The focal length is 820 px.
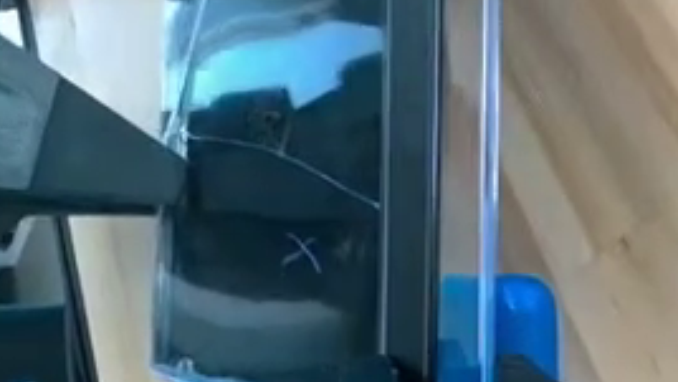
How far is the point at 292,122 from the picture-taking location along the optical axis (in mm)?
160

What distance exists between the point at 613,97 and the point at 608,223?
0.064ft

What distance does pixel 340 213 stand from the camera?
0.141 m

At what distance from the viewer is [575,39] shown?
13.4 centimetres

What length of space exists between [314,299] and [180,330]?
6.8cm

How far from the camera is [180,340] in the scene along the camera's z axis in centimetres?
20.1

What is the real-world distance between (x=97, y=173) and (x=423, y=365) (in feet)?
0.414

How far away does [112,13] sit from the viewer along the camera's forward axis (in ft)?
1.100

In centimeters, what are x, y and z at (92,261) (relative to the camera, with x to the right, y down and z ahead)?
(-10.3, 3.0, 34.4)

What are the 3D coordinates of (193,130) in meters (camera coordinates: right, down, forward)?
(-0.036, -0.015, 0.208)

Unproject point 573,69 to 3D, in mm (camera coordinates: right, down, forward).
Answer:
(38, -19, 134)

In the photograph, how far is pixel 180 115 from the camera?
217 mm

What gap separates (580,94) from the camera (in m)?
0.132

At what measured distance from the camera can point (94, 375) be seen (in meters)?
0.342

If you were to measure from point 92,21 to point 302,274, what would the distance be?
243 millimetres

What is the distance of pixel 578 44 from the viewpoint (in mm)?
134

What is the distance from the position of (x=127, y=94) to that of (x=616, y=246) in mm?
231

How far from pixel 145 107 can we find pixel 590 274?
208 mm
